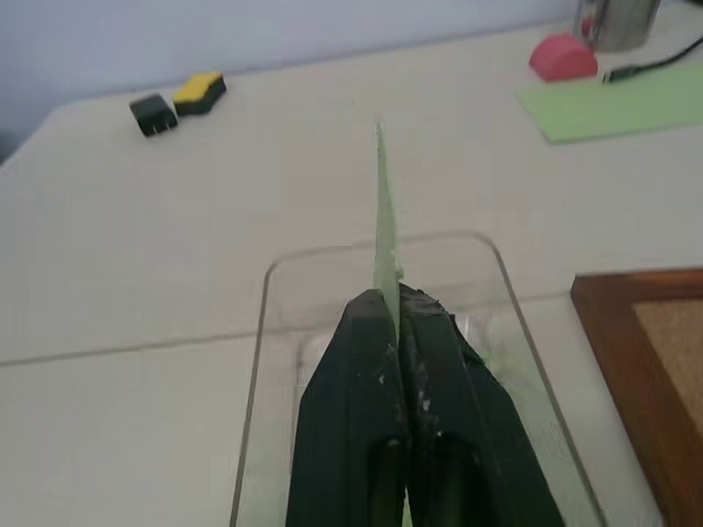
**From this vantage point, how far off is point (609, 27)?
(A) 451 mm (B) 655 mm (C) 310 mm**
A

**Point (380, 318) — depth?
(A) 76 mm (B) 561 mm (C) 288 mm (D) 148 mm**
A

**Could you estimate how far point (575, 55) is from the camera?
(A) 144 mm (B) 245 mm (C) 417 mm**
C

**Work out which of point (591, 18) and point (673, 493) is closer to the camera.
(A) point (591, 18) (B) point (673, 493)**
B

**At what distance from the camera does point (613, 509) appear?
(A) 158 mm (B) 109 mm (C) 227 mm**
A

